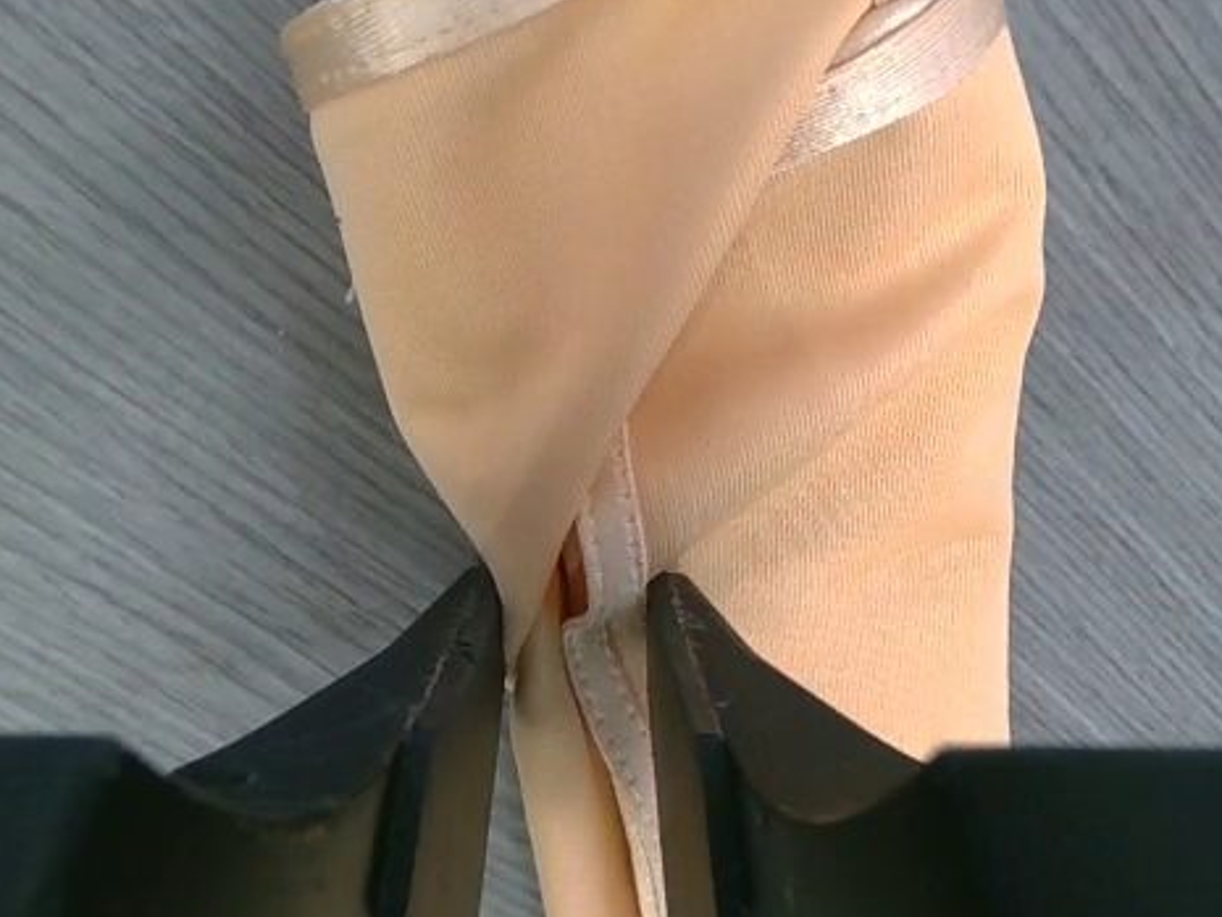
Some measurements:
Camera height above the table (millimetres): 138
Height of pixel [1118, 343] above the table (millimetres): 0
